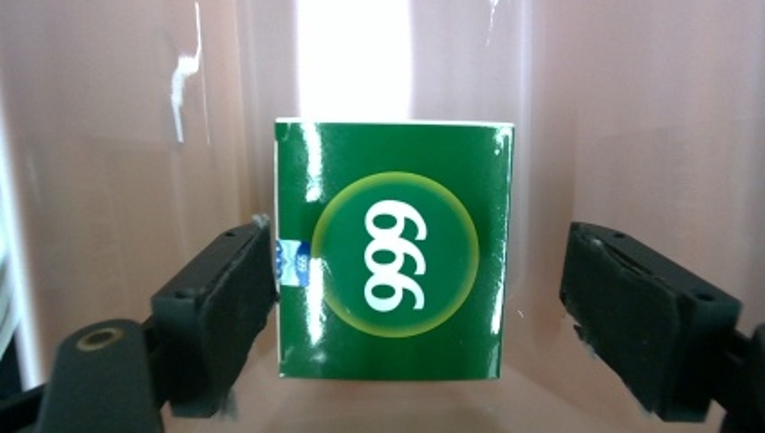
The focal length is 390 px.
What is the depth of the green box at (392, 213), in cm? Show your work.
True size ≈ 8.3 cm
Endpoints: (390, 379), (394, 123)
Size in the image = √((394 − 390)² + (379 − 123)²) = 256 px
Distance from the camera = focal length × true size / size in the image = 390 × 8.3 / 256 = 12.6 cm
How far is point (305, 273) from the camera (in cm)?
12.5
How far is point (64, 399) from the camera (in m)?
0.05
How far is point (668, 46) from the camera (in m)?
0.19
